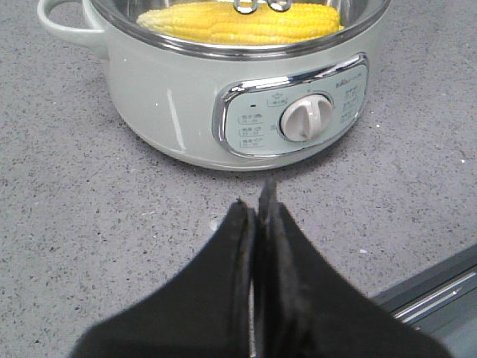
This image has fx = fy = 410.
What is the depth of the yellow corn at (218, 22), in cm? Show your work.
True size ≈ 17.8 cm
Edge pixels: (137, 20), (340, 26)
Apparent size = √((340 − 137)² + (26 − 20)²) = 203 px
Depth = focal length × true size / apparent size = 410 × 17.8 / 203 = 36.0 cm
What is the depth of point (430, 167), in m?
0.37
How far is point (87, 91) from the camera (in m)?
0.42
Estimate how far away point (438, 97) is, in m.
0.43
